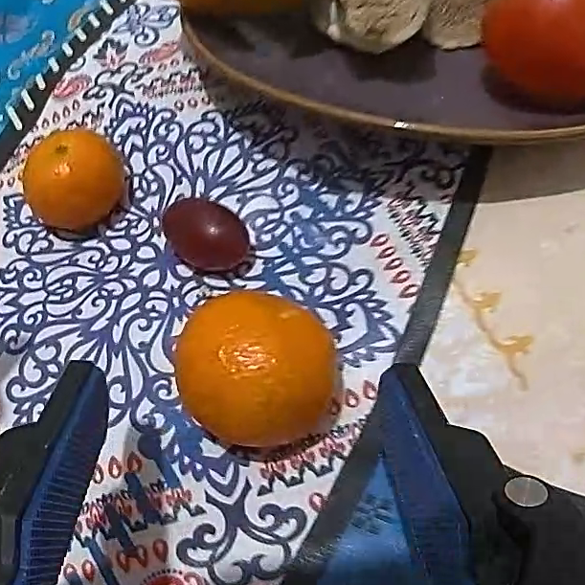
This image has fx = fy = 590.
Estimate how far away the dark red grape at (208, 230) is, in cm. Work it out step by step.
True span ≈ 2.0 cm
Endpoints: (181, 258), (230, 210)
Apparent span = sqrt((230 - 181)^2 + (258 - 210)^2) = 69 px
Depth = focal length * true span / apparent span = 590 * 2.0 / 69 = 17.1 cm
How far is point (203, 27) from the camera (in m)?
0.20
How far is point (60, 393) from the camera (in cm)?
10.2
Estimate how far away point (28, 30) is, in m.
0.27
